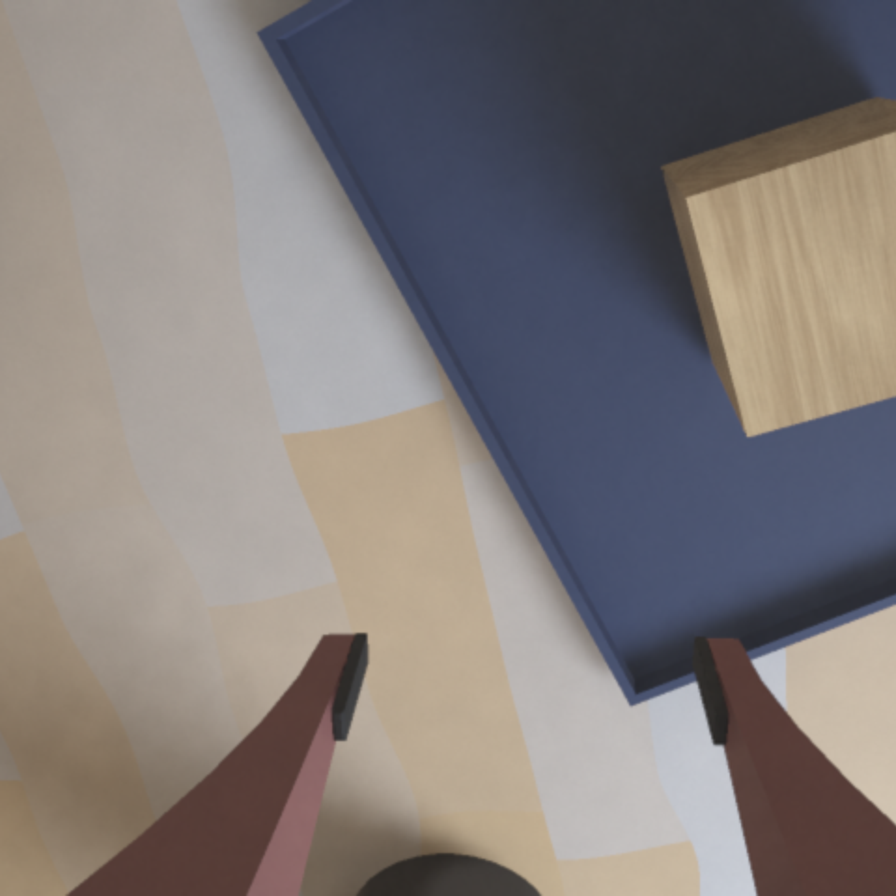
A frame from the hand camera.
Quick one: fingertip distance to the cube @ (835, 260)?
4.0 inches
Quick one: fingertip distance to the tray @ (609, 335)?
4.9 inches
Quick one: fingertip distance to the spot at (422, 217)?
5.3 inches
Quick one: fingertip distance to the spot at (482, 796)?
7.5 inches
